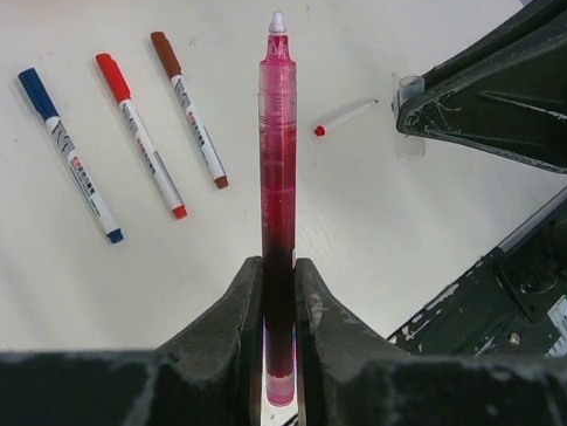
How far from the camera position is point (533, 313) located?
452mm

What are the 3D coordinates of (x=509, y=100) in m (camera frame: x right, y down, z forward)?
(0.096, -0.048, 0.191)

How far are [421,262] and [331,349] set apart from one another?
14.50 inches

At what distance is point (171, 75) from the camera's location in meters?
0.369

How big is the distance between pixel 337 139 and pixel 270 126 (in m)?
0.323

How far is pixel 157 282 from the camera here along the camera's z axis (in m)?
0.324

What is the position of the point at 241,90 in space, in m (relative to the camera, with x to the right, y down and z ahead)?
(-0.037, -0.108, 0.401)

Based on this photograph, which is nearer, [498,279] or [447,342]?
[447,342]

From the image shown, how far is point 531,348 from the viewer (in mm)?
443

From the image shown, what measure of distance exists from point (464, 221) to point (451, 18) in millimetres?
267

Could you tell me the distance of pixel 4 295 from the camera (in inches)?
11.20

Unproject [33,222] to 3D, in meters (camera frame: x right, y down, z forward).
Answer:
(-0.167, 0.007, 0.303)

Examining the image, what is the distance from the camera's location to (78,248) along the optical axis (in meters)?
0.310

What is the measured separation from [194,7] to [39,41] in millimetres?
135

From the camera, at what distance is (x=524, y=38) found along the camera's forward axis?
0.604 ft

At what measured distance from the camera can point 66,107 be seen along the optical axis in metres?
0.334

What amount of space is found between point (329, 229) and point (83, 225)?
0.195 metres

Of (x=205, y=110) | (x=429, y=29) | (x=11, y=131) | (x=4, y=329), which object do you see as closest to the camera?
(x=4, y=329)

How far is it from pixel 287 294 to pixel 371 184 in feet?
1.019

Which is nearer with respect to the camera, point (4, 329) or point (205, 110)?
point (4, 329)

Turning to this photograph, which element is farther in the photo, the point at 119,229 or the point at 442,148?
the point at 442,148

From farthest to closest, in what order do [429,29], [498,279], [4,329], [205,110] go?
[429,29]
[498,279]
[205,110]
[4,329]

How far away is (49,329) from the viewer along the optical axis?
289mm
